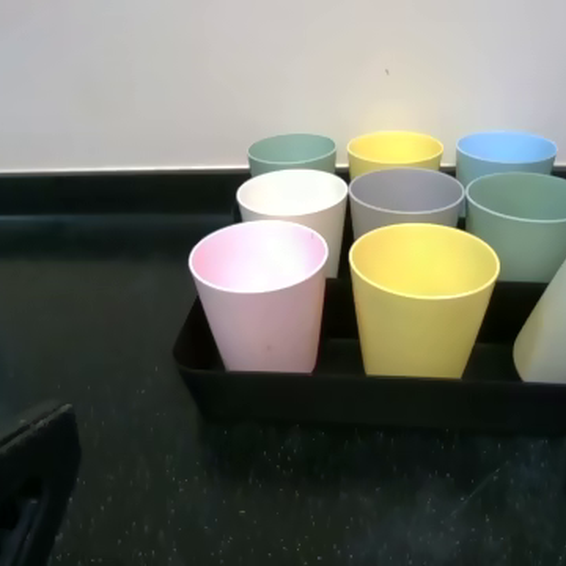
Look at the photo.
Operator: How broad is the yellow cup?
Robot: approx. 0.064 meters
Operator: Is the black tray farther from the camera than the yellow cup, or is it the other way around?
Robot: the black tray
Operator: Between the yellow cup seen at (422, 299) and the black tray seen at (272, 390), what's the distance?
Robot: approx. 0.094 meters
